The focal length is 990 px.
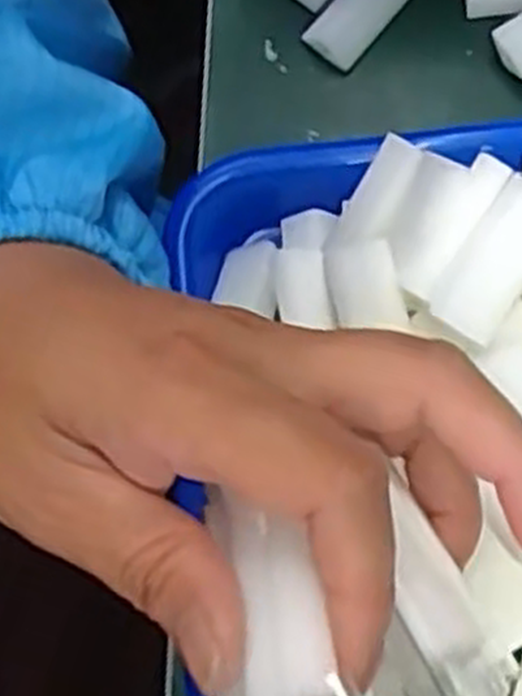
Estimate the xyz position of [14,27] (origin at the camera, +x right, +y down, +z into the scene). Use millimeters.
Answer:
(-69, -89, 271)

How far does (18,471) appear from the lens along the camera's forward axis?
0.213 m

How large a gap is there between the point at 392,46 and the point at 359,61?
0.045 ft

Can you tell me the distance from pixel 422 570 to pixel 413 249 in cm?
10.7

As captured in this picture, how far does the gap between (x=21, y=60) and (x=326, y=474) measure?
15.4cm

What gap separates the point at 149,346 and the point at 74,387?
0.016 m

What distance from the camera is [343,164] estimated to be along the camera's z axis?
307 millimetres

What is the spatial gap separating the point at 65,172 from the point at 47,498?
0.294ft

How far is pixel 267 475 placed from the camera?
0.626 ft

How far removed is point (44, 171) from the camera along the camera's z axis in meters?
0.260

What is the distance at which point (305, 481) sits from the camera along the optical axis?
187 millimetres

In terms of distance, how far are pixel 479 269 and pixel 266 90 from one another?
0.119 m

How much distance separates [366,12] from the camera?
0.340 m

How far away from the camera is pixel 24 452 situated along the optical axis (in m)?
0.212

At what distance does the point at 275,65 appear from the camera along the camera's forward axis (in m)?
0.349

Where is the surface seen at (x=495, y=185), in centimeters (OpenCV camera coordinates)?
(6.6, -4.6, 27.3)

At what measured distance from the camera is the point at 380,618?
19.0 cm

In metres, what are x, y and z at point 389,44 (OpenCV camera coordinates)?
(0.046, -0.108, 0.341)
